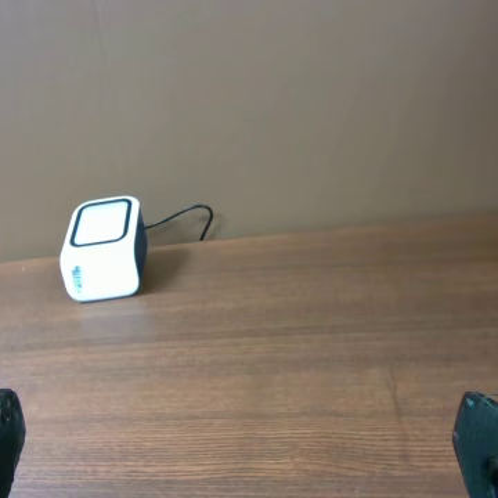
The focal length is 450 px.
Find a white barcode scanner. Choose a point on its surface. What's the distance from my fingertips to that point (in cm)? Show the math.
Where the fingertips would meet: pixel (238, 412), depth ~ 9.5 cm
White barcode scanner: pixel (107, 242), depth ~ 52.3 cm
Ahead = object depth - fingertip depth = 52.3 - 9.5 = 42.8 cm
Right of the fingertips ~ -15.4 cm
Down from the fingertips ~ -4.0 cm
Straight-line distance = sqrt(ahead**2 + right**2 + down**2) = sqrt(42.8**2 + (-15.4)**2 + (-4.0)**2) = 45.7 cm
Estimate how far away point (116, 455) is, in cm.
32.3
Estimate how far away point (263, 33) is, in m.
0.537
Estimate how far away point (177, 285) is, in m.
0.541
